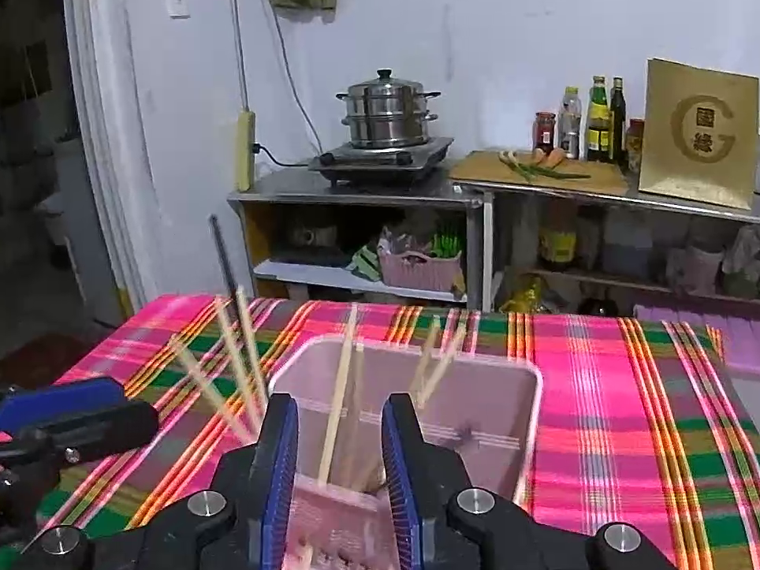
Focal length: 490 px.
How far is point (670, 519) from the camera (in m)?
0.269
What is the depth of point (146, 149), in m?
1.132
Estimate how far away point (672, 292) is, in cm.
119.6
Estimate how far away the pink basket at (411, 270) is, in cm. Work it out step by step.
Physical size ≈ 21.7 cm
Edge pixels: (380, 267), (459, 274)
Size in the image = √((459 - 380)² + (274 - 267)²) = 79 px
Depth = focal length · physical size / size in the image = 490 · 21.7 / 79 = 134.6 cm
